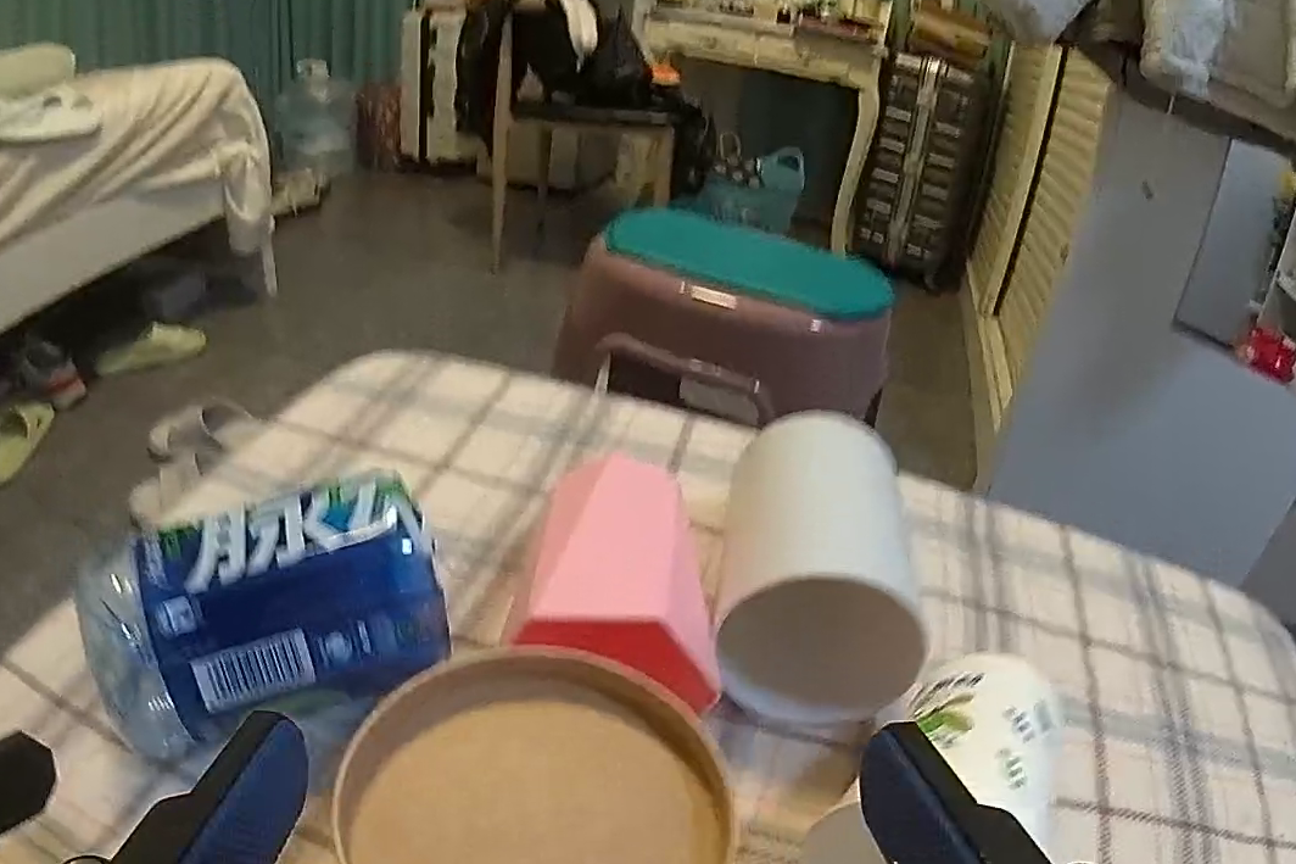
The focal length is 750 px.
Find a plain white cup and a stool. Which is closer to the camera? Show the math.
Plain white cup: at (820, 634), depth ≈ 22.6 cm
Stool: at (679, 293), depth ≈ 69.3 cm
Compare the depths: 22.6 < 69.3
Answer: plain white cup
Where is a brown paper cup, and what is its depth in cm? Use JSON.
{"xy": [536, 821], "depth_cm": 13.3}
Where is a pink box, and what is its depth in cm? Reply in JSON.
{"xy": [610, 584], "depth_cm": 21.3}
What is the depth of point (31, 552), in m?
0.96
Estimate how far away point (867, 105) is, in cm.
184.4
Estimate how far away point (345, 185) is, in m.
2.49
